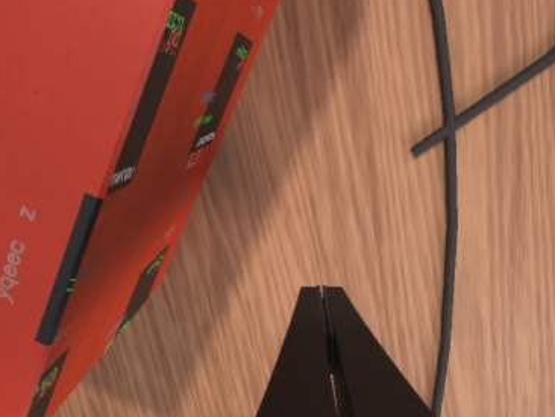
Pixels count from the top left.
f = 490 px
Ranking the box at (52, 159) and the spot at pixel (249, 73) by distance from the camera, which comes out farther? Use a full sentence. -> Comparing how far the box at (52, 159) and the spot at pixel (249, 73) are from the camera, the farther is the spot at pixel (249, 73).
The spot at pixel (381, 90): less than 12 inches from camera? -> Yes.
does the spot at pixel (543, 97) sit further than 10 inches away from the lens -> No.
Find the depth of the spot at pixel (112, 346). Use inches. Use a full sentence. -> The spot at pixel (112, 346) appears at a camera distance of 7.5 inches.
Tell me the distance between the camera and the spot at pixel (235, 269). Use inches. Use a full sentence. -> From the lens, the spot at pixel (235, 269) is about 7.0 inches away.
